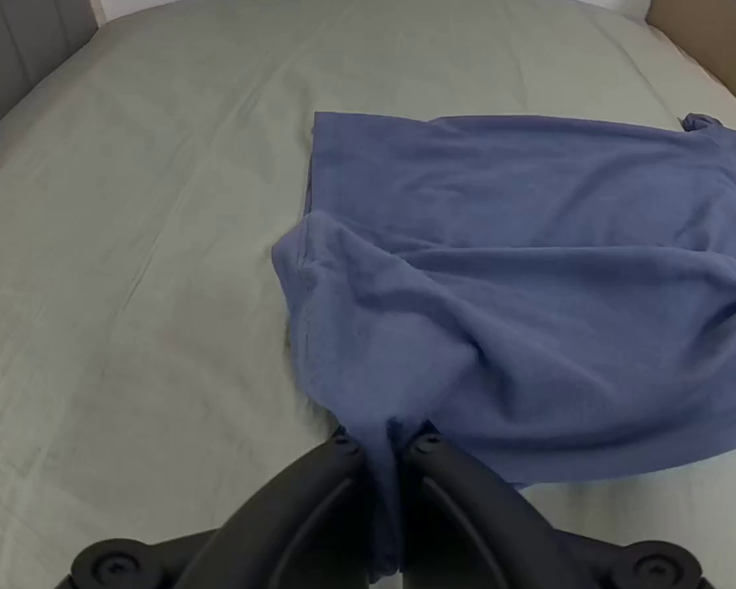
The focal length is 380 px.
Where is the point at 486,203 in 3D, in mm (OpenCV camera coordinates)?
(79, -60, 236)

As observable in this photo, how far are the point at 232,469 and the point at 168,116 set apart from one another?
346 millimetres

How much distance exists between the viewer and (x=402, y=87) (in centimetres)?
33.8

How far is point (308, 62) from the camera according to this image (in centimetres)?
37.7

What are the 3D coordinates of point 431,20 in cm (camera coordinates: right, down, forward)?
(9.4, -41.7, 46.4)

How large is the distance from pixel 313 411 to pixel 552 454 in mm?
116

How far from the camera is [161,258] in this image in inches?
9.15

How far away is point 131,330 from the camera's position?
8.04 inches

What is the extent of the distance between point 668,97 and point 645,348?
466 millimetres

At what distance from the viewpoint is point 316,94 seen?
333 mm

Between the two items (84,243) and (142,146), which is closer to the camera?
(84,243)

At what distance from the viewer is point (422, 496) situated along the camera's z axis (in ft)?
0.262

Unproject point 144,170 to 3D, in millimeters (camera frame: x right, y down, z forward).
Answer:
(-200, -105, 283)

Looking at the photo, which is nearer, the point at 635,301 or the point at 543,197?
the point at 635,301

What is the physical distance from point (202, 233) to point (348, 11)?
48.7 cm

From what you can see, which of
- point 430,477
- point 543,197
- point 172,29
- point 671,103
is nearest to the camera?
point 430,477

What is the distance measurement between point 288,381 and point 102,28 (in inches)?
41.17

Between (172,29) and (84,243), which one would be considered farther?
(172,29)

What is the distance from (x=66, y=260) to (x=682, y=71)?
37.27 inches

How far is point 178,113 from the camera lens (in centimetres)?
32.9

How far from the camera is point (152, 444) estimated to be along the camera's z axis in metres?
0.170

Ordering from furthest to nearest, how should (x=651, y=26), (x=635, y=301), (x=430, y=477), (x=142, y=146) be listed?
1. (x=651, y=26)
2. (x=142, y=146)
3. (x=635, y=301)
4. (x=430, y=477)

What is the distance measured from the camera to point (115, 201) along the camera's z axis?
0.867ft
